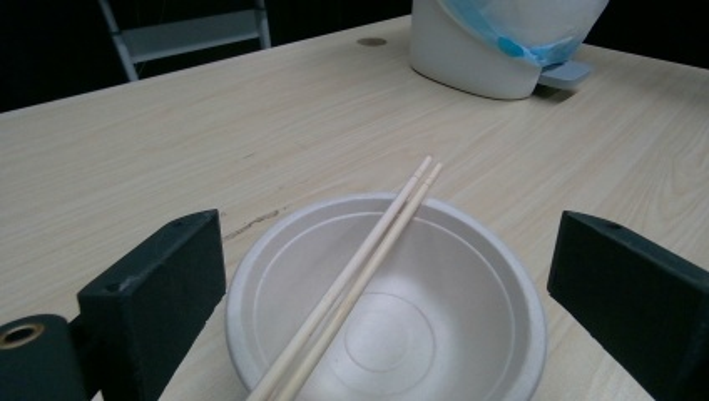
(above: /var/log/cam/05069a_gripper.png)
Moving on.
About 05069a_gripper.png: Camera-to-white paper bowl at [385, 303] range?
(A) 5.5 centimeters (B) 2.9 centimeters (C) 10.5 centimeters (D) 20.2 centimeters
D
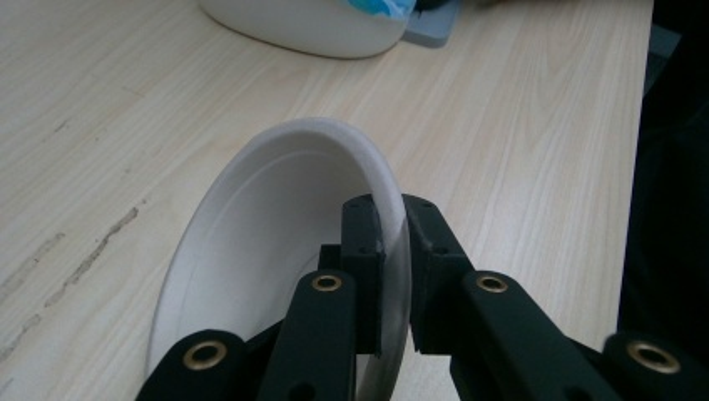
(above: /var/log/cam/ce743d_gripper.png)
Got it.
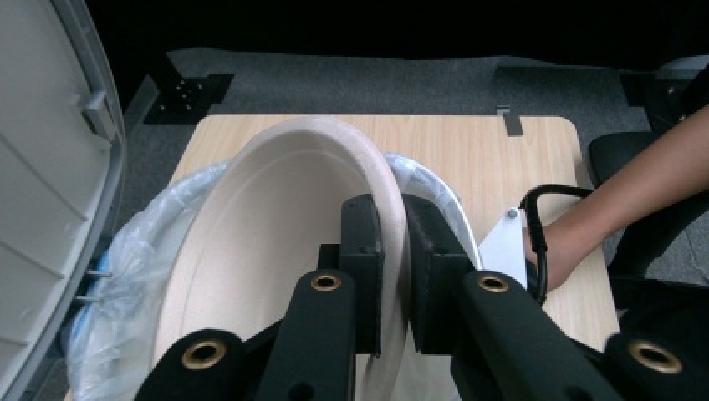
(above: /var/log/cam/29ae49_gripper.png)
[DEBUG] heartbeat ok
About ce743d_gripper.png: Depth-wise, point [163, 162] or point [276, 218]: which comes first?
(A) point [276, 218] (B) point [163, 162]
A
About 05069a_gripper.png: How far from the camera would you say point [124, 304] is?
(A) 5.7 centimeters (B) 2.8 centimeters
A
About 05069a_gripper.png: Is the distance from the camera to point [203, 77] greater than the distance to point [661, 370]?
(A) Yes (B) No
A
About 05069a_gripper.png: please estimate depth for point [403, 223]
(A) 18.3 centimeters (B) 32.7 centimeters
A
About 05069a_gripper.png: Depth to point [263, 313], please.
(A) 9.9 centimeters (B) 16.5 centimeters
B
